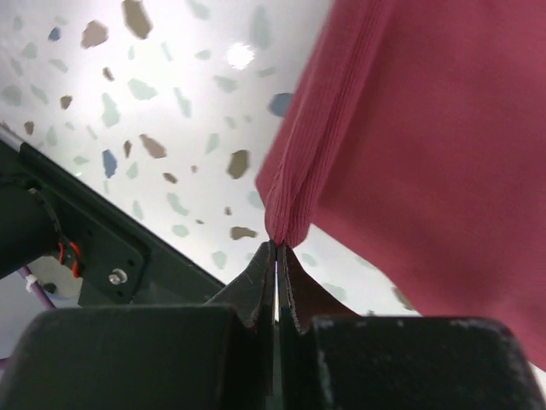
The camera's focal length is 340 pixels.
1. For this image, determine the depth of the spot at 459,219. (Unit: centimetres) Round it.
The spot at 459,219 sits 17 cm from the camera.
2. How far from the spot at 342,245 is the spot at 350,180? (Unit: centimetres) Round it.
The distance separating the spot at 350,180 and the spot at 342,245 is roughly 4 cm.
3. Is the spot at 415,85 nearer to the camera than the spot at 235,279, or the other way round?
In the comparison between the spot at 235,279 and the spot at 415,85, the closer to the camera is the spot at 235,279.
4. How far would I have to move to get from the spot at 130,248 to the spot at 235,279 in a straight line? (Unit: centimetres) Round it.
The vector from the spot at 130,248 to the spot at 235,279 has a length of 18 cm.
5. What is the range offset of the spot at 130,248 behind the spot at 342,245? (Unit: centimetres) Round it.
The difference in camera distance, the spot at 130,248 minus the spot at 342,245, is 5 cm.
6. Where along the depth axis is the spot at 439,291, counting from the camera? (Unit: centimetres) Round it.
The distance from the camera to the spot at 439,291 is 19 cm.
